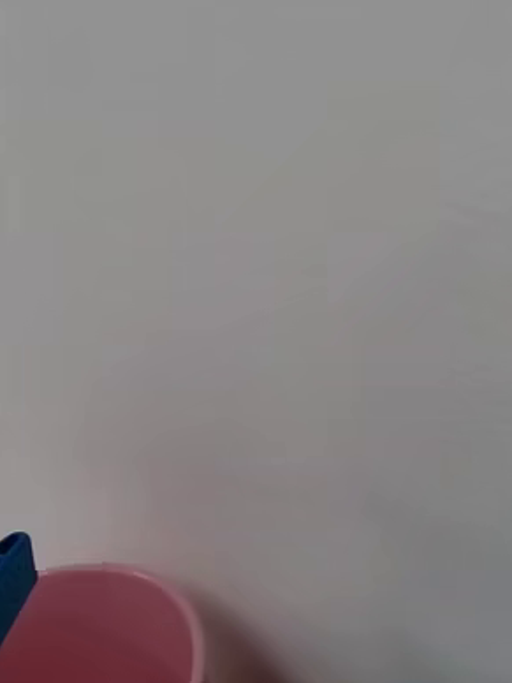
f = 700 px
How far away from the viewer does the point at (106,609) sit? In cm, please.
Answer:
~32.2 cm
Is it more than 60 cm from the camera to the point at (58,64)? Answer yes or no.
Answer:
no
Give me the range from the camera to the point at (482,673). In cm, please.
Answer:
~22.0 cm
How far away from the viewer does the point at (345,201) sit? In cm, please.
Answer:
~19.7 cm
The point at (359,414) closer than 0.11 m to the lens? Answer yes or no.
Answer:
no
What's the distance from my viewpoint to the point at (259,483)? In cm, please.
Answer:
~25.4 cm
